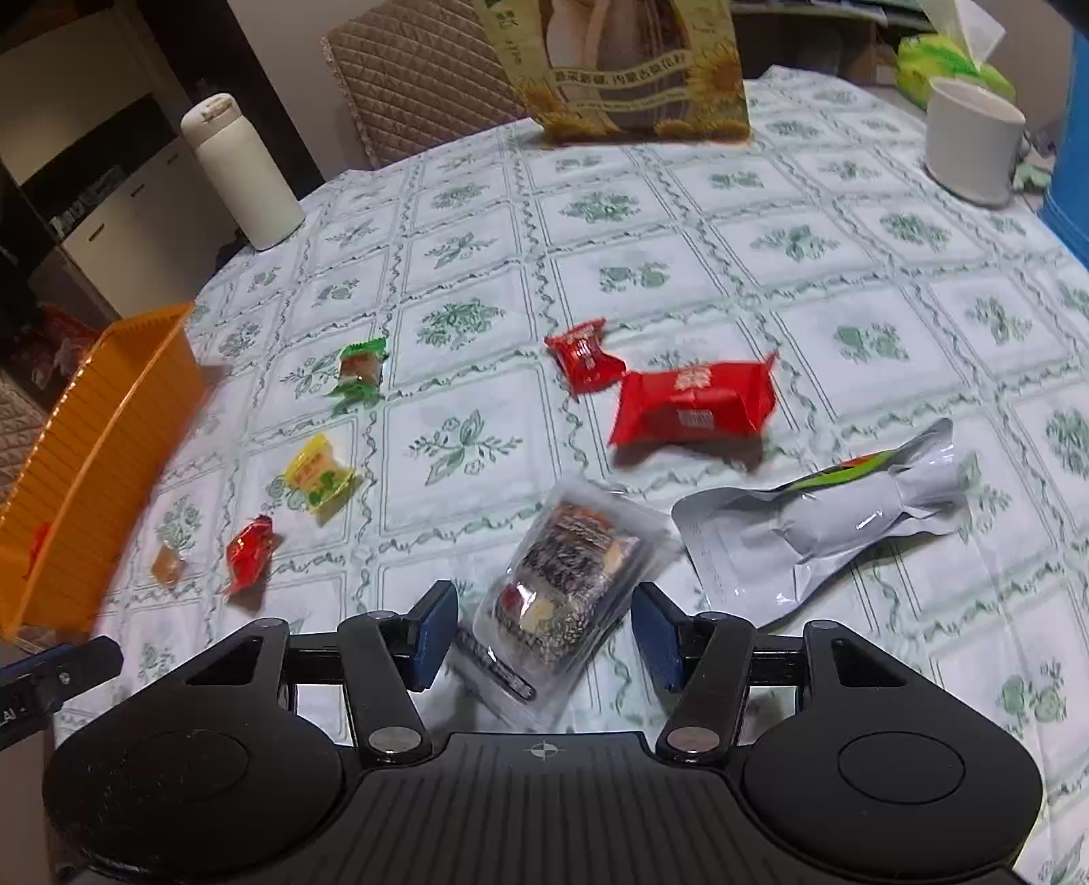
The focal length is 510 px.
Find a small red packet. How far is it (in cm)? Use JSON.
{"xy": [693, 404], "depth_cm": 17.7}
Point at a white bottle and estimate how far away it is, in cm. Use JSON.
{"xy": [236, 161], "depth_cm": 36.1}
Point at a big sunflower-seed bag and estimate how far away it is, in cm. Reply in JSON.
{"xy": [595, 69], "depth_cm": 30.3}
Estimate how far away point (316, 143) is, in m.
1.054
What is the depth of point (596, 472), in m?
0.203
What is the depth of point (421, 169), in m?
0.439
